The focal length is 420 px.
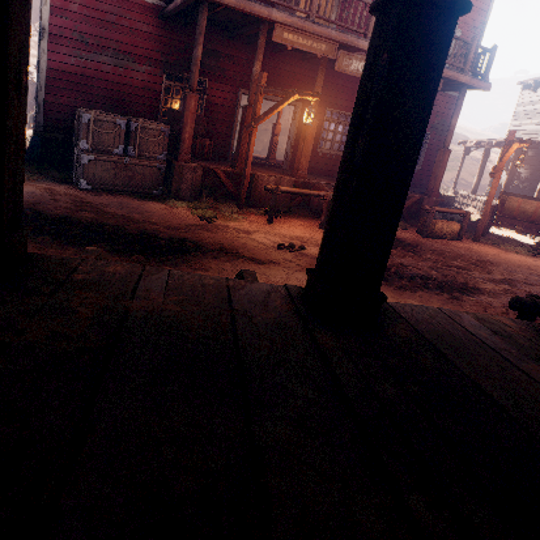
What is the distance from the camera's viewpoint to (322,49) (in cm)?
1065

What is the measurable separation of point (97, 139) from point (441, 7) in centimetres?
903

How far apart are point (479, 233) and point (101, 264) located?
13.4 metres

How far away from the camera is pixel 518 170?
22345mm

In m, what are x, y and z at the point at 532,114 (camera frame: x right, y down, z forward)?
(13.05, -7.89, 22.08)

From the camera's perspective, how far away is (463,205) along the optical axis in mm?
23916

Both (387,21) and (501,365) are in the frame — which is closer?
(387,21)

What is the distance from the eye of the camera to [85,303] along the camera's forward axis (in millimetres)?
1896

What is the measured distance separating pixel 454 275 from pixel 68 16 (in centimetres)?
1128

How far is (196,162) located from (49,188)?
12.1 feet

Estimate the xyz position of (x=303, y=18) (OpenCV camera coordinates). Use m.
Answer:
(0.80, -6.14, 10.04)

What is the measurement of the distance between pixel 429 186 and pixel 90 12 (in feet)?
39.5

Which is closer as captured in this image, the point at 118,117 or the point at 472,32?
the point at 118,117

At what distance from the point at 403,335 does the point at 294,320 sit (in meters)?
0.63

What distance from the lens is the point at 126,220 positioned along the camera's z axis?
24.7 feet

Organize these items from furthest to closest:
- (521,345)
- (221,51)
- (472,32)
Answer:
(472,32) → (221,51) → (521,345)

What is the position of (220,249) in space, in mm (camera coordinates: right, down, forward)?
(-871, -371, 7048)

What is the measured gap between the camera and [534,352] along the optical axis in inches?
101

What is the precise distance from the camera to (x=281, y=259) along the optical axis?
23.5 ft

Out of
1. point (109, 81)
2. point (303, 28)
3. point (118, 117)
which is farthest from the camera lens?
point (109, 81)

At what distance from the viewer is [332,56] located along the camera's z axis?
1087 centimetres

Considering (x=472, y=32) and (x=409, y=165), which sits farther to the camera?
(x=472, y=32)

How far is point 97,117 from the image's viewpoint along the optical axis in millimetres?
9120
